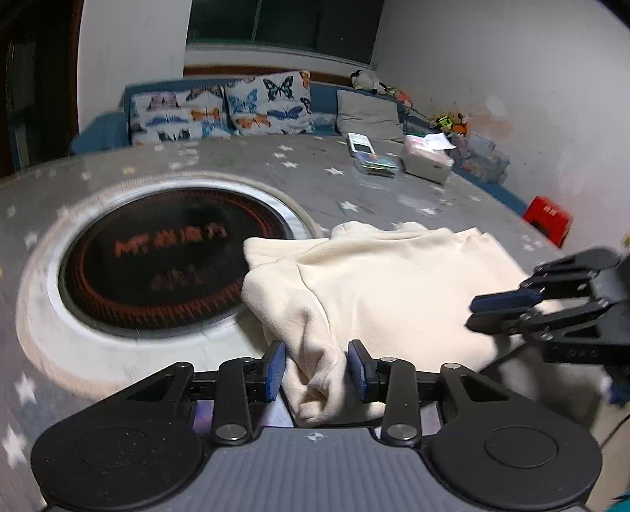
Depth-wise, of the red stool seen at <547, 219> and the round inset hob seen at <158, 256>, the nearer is the round inset hob.
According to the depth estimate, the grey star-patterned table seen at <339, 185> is 39.7cm from the camera.
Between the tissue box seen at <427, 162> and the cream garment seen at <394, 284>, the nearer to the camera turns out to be the cream garment.
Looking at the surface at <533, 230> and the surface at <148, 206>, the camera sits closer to the surface at <148, 206>.
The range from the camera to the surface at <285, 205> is 33.2cm.
